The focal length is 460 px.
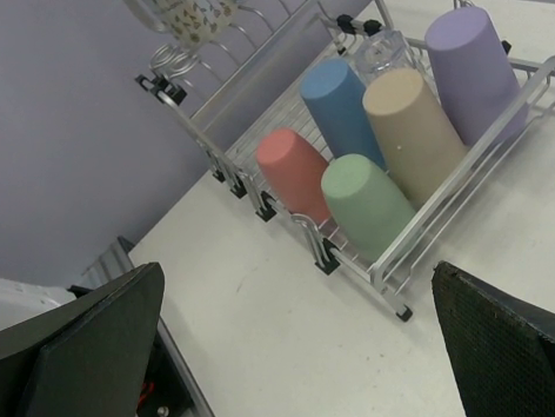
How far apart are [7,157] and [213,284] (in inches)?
14.61

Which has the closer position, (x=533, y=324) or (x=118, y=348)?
(x=533, y=324)

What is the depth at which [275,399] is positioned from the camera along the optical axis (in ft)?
1.696

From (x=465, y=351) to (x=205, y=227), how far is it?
0.658m

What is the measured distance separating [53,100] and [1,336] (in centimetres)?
71.2

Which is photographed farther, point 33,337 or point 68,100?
point 68,100

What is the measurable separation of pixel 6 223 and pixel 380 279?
62.3 centimetres

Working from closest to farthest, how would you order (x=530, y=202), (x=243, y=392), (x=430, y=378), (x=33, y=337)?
1. (x=33, y=337)
2. (x=430, y=378)
3. (x=530, y=202)
4. (x=243, y=392)

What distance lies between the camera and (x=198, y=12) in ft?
1.695

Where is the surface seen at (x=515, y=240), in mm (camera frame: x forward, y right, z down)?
(463, 245, 33)

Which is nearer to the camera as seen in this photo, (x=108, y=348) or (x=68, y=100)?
(x=108, y=348)

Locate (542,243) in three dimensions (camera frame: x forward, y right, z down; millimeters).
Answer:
(446, 264, 35)

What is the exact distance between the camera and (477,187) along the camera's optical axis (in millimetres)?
520

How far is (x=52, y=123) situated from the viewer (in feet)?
2.375

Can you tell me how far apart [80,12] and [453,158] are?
22.30 inches

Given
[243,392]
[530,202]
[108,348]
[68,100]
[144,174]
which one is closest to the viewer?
[108,348]

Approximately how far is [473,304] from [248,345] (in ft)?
1.625

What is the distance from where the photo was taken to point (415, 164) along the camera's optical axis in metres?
0.445

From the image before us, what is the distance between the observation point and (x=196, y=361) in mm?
611

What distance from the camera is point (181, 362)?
621mm

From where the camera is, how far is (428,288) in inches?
19.20

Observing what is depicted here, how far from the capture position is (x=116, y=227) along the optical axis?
85.3 cm

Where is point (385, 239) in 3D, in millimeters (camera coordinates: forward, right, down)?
(447, 105, 30)
